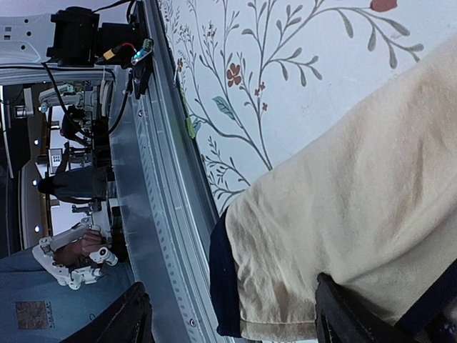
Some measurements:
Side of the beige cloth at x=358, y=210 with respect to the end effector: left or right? That's right.
